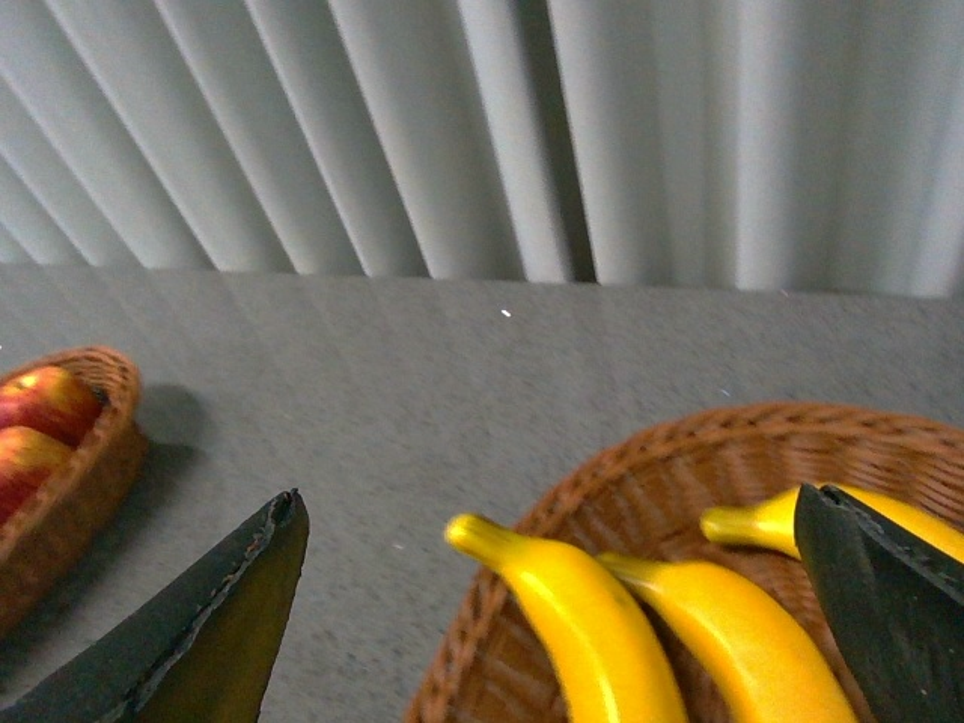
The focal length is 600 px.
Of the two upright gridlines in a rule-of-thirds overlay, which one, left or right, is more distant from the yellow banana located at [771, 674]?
Left.
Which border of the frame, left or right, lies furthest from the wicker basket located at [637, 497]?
Left.
